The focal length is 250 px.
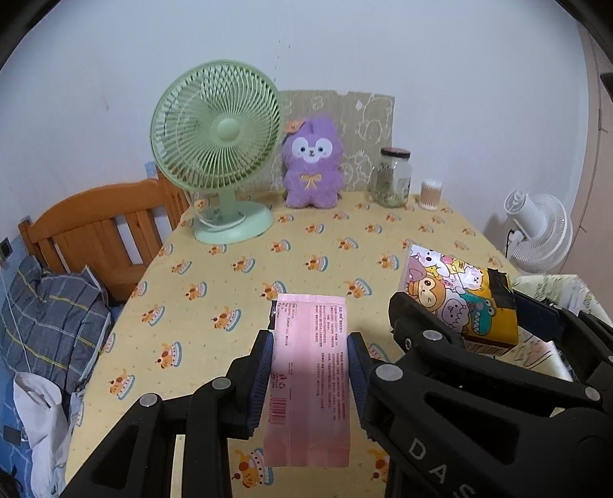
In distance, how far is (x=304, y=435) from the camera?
0.083m

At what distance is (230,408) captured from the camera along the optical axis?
62 mm

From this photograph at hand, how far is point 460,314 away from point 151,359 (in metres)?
0.312

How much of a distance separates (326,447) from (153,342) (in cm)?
27.3

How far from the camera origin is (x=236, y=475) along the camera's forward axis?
13.6 centimetres

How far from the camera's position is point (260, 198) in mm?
620

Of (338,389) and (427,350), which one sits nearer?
(427,350)

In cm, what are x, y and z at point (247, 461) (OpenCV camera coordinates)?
(-5.1, 17.9, 14.9)

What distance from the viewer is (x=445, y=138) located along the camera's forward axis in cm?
59.2

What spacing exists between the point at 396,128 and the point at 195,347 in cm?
66.4

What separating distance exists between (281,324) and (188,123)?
1.035ft

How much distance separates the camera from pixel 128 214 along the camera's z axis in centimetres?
61.4

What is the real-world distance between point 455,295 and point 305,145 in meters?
0.501

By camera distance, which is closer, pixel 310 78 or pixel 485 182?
pixel 310 78

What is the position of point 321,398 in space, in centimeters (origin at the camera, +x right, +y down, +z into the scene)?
(0.7, 6.6, 9.5)

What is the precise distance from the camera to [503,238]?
27.33 inches

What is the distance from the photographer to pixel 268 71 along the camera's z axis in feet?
1.602

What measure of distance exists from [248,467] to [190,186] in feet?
1.230

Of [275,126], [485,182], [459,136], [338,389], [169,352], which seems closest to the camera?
[338,389]

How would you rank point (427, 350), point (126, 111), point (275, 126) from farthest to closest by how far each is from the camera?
1. point (126, 111)
2. point (275, 126)
3. point (427, 350)

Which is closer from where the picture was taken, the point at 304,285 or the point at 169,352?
the point at 169,352

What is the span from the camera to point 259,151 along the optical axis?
387mm

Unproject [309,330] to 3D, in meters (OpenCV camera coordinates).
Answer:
(0.001, 0.041, 0.120)
